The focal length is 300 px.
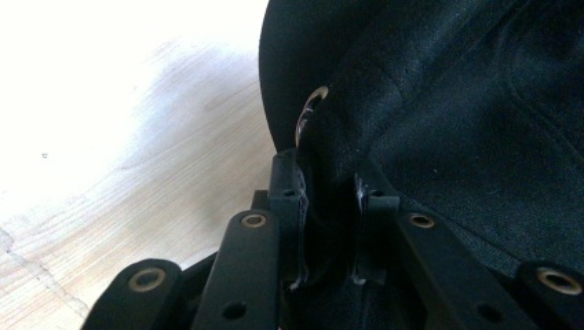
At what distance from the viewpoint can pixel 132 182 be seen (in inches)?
10.48

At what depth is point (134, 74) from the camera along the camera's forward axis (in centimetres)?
27.0

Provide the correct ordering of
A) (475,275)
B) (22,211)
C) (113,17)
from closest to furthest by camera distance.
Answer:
(475,275) → (22,211) → (113,17)

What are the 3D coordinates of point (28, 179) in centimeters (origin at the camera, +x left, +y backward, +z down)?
(21.6, -24.2, 1.2)

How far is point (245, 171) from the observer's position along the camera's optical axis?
0.976 ft

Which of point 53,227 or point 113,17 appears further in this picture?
point 113,17

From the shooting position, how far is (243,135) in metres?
0.30

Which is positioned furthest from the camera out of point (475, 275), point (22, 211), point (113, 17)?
point (113, 17)

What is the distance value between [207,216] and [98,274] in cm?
10.1

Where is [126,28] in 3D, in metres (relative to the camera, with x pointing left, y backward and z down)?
(0.151, -0.270, -0.125)

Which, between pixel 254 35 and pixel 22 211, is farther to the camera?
pixel 254 35

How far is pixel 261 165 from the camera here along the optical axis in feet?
0.99

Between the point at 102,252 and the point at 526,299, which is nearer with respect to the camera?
the point at 526,299

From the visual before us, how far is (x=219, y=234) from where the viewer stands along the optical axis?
0.29 meters

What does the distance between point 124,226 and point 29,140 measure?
102 millimetres

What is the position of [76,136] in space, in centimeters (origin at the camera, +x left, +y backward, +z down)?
(18.5, -25.4, -2.4)

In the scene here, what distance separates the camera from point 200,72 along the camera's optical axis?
28.9cm

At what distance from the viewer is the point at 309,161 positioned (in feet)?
0.32

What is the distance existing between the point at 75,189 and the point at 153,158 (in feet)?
0.22

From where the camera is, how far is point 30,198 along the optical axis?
0.24 meters

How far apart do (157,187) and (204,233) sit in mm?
60

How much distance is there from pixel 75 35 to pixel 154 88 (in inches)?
3.02

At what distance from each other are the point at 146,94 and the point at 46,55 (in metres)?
0.08
